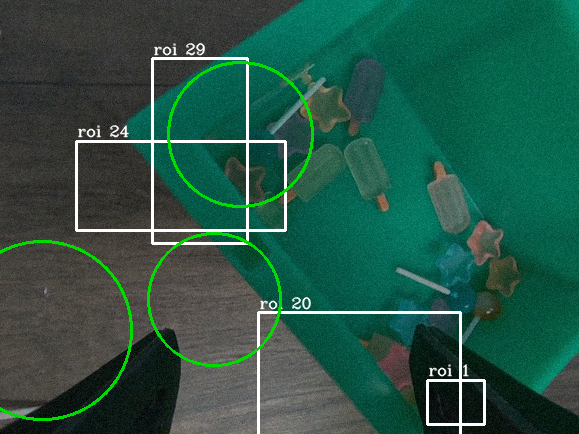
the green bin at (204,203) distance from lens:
0.09m
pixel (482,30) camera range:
0.12m
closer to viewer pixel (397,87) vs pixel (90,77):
pixel (90,77)
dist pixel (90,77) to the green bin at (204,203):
0.09m
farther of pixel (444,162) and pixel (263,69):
pixel (444,162)
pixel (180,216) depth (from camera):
0.14m
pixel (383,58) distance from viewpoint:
0.16m
